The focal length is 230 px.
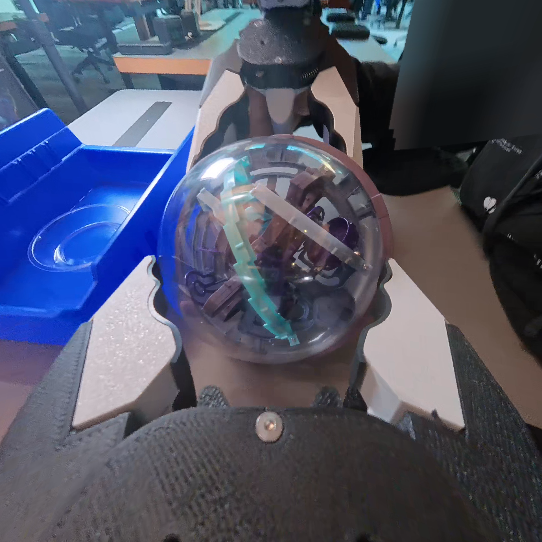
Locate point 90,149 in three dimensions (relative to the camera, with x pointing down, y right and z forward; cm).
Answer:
(-18.1, -26.8, 33.8)

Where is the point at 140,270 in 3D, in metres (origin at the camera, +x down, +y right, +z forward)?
(0.000, -0.062, 0.108)

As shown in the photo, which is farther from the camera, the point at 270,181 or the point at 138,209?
the point at 138,209

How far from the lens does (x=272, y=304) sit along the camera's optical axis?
0.119m

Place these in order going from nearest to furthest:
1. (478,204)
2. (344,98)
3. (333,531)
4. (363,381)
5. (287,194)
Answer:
(333,531) → (363,381) → (287,194) → (344,98) → (478,204)

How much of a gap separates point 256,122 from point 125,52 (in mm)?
719

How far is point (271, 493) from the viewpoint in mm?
41

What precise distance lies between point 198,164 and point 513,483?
0.168 m

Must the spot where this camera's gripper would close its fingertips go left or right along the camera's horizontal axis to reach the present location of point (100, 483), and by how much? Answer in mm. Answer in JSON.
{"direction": "left", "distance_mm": 32}

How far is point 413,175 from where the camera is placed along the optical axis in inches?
14.11

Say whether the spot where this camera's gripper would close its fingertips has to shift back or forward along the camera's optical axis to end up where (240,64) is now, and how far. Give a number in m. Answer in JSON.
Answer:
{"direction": "forward", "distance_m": 0.036}

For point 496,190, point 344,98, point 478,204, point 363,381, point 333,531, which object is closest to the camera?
point 333,531

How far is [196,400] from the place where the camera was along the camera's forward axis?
18.6 cm

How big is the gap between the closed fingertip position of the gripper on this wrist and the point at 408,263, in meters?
0.208

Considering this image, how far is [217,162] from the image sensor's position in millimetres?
132

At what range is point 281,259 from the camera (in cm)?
12.0

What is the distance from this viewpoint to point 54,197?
0.307m

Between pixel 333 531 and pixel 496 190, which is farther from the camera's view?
pixel 496 190

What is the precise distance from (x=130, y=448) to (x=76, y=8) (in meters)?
4.572

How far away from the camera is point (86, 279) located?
9.97 inches

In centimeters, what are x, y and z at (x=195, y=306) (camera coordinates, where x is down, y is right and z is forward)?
(2.0, -4.3, 13.1)

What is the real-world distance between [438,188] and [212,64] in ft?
1.205

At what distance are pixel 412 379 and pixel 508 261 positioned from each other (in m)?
0.281

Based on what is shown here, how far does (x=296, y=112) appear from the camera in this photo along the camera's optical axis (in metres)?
0.218

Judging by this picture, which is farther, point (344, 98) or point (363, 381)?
point (344, 98)

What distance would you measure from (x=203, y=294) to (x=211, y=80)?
18.2cm

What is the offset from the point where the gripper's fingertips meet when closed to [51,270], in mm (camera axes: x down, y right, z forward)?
(14, -232, 87)
